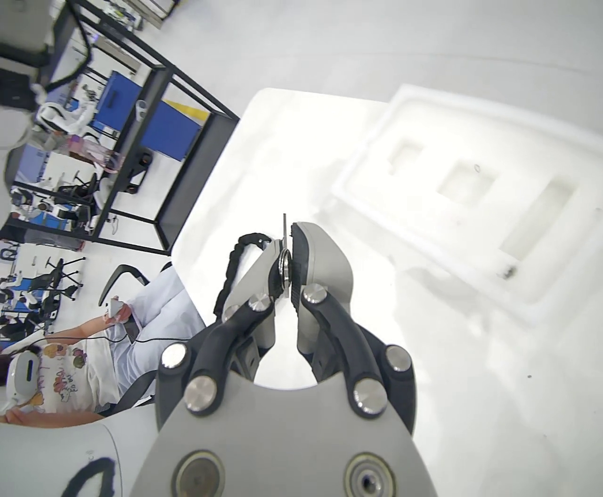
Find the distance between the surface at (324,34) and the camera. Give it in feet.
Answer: 4.9 feet
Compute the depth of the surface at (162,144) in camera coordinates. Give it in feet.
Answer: 6.8 feet
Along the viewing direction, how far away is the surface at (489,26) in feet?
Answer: 2.8 feet
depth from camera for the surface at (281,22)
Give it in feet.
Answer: 6.2 feet
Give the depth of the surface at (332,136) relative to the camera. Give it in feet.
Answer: 1.5 feet
